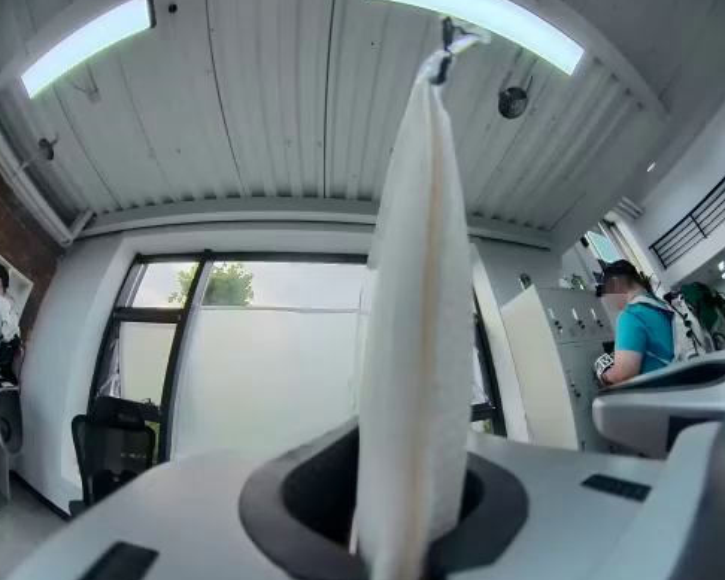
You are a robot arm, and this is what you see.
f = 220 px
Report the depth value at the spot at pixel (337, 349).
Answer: Around 1718 mm
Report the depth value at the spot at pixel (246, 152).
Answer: Around 1503 mm
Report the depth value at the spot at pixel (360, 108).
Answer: Around 1285 mm
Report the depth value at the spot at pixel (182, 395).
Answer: Around 1396 mm
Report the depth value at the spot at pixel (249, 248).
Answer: Around 2029 mm
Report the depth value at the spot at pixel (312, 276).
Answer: Around 2044 mm
